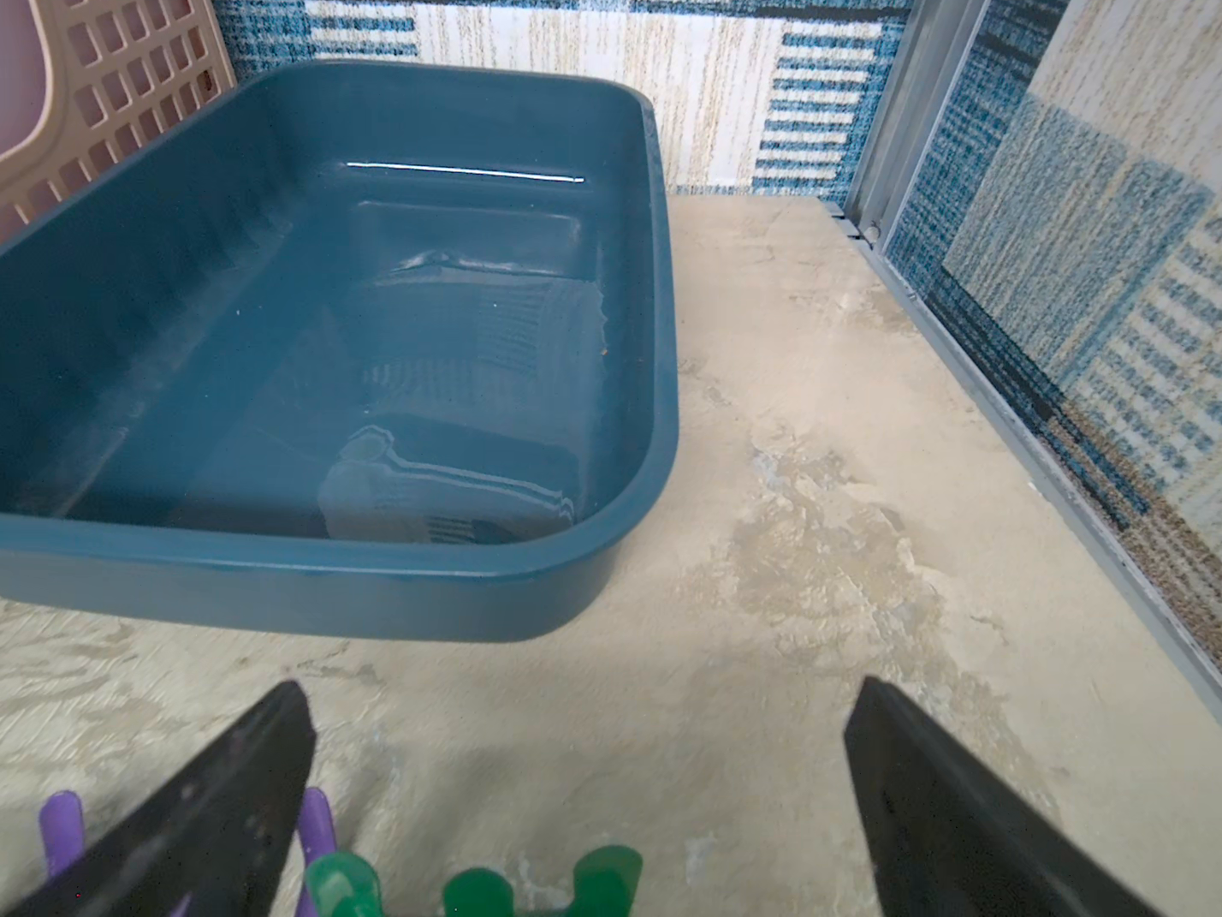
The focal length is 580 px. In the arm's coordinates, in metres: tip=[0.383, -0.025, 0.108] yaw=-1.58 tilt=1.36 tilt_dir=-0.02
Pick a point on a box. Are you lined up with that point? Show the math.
Box: at (219, 552)
Going straight down, the gripper lands at: (569, 892)
Offset right in the image ≈ -0.085 m
Offset up in the image ≈ 0.040 m
Image right, in the arm's axes = (cos(yaw), sin(yaw)) = (cos(-1.58), sin(-1.58)) = (-0.009, -1.000)
Image up, in the arm's axes = (-sin(yaw), cos(yaw)) = (1.000, -0.009)
Move = offset right · image right + offset up · image up = -0.085 · (-0.009, -1.000) + 0.040 · (1.000, -0.009) = (0.041, 0.085) m
Target = tip + move = (0.383, -0.025) + (0.041, 0.085) = (0.424, 0.060) m
Distance to move = √(0.041² + 0.085²) = 0.094 m
Lined up (within 0.02 m)? 0.094 ≥ 0.02, so no
